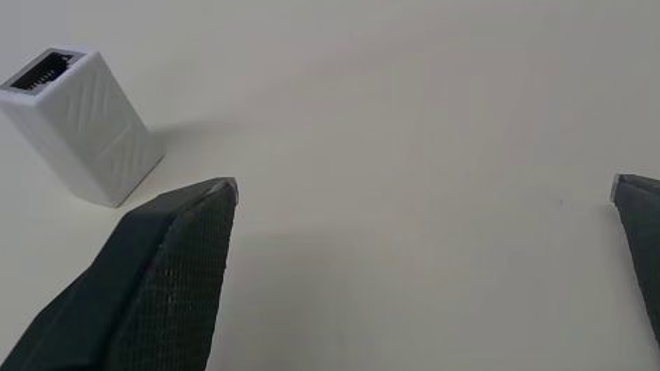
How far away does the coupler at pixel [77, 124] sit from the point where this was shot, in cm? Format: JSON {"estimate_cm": 12.4}
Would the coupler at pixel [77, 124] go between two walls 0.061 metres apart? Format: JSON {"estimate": true}
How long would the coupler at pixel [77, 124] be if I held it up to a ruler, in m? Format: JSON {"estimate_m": 0.038}
